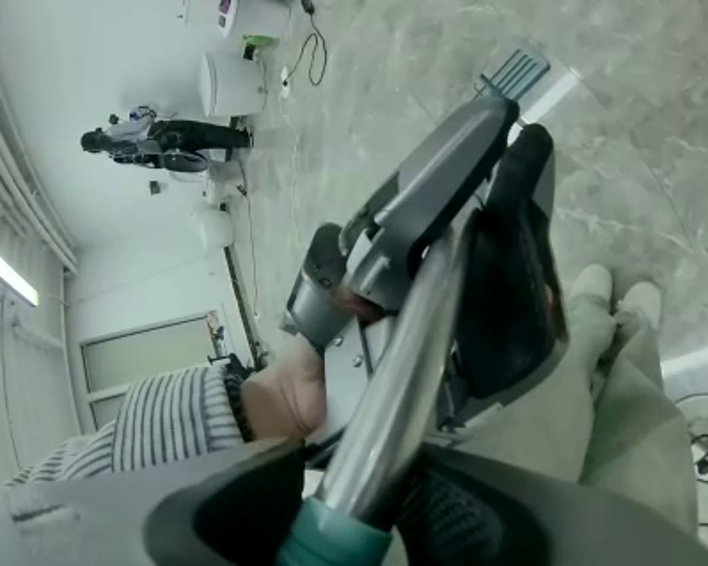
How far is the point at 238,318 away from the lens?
12.380 ft

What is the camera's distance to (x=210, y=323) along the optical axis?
372.0cm

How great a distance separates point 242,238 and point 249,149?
1166 mm

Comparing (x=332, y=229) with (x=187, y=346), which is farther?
(x=187, y=346)

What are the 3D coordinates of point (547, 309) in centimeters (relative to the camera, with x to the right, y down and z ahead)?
(7.8, 0.9, 9.5)

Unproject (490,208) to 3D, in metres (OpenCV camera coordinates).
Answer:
(0.063, -0.035, 0.116)

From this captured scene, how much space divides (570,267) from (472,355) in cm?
67.6

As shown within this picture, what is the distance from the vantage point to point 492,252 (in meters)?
0.11

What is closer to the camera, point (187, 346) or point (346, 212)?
point (346, 212)

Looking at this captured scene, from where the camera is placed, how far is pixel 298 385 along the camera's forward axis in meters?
0.14

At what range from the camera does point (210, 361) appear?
3368 millimetres

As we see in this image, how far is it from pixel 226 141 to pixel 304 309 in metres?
2.93

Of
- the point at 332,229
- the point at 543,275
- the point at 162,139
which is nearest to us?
the point at 543,275

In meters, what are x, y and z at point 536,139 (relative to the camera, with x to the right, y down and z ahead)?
(0.078, -0.064, 0.098)

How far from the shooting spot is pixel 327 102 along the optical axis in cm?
132.0

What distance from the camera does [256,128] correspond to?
2.29 meters

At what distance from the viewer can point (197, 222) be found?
3.49 meters

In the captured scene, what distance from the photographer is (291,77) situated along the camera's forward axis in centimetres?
159.4

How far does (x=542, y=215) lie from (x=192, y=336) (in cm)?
438.6

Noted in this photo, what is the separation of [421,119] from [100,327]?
456.3 cm

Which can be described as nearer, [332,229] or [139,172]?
[332,229]

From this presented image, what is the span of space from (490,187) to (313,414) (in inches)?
5.84

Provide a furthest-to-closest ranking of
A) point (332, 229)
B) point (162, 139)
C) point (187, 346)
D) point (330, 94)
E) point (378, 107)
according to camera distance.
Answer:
point (187, 346) > point (162, 139) > point (330, 94) > point (378, 107) > point (332, 229)
